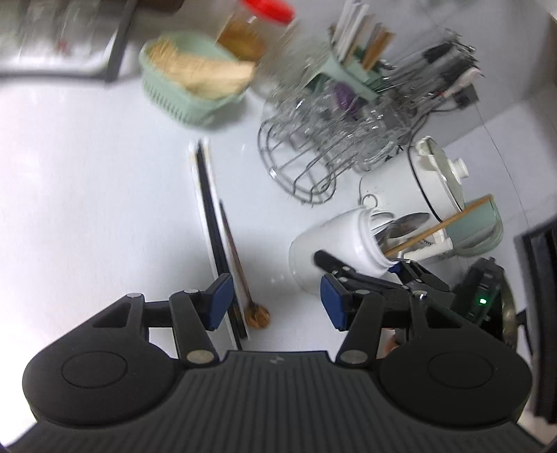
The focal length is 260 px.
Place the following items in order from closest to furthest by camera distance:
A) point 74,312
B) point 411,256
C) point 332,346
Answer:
point 74,312 → point 332,346 → point 411,256

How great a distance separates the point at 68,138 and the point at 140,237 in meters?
0.14

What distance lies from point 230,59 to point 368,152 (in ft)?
0.98

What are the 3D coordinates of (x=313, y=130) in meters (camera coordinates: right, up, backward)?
(0.056, 0.140, -0.394)

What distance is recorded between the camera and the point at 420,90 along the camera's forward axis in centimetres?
49.1

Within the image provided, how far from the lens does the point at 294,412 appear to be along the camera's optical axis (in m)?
0.04

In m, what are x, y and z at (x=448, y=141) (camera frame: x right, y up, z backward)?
(0.715, 0.327, -0.891)

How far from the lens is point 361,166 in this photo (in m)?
0.58

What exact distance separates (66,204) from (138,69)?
234 mm

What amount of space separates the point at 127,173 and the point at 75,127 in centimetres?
9.2

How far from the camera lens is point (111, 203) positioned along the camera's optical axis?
222 mm

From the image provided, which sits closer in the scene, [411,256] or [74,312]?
[74,312]

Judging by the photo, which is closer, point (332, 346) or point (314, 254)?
point (314, 254)

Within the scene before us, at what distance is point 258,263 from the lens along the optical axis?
30.6 centimetres

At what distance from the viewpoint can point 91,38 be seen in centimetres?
23.7

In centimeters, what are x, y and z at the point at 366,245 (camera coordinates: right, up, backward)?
(9.0, -2.6, -25.3)

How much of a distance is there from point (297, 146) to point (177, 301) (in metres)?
0.39

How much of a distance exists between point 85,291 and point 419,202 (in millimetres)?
493

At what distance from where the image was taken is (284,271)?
0.32 meters

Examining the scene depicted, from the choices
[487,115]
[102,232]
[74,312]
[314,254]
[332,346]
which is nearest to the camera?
[74,312]

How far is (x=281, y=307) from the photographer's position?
300mm

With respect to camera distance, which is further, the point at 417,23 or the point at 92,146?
the point at 417,23

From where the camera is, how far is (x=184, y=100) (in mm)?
268
